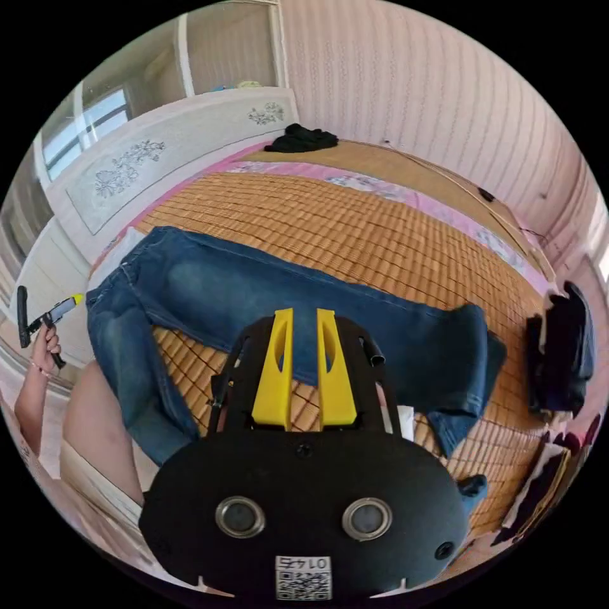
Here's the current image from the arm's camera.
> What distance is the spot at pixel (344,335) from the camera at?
93 mm, roughly.
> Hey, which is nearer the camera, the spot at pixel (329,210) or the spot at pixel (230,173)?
Should be the spot at pixel (329,210).
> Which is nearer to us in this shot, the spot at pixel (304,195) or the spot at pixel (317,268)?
I'd say the spot at pixel (317,268).
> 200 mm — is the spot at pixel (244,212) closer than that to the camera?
No
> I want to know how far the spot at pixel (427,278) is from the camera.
I'd say 336 mm.
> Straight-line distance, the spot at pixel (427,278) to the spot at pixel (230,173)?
Roughly 990 mm.
